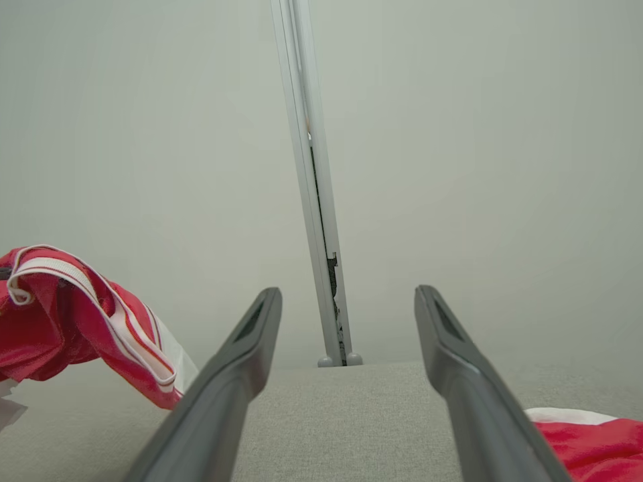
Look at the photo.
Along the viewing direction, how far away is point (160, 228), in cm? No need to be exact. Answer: 80
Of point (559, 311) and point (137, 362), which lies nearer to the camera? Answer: point (137, 362)
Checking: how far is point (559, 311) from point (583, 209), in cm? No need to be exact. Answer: 23
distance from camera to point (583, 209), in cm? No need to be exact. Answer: 65
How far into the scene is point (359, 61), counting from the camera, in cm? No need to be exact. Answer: 68
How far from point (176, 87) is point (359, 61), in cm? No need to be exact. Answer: 40
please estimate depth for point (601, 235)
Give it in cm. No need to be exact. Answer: 65
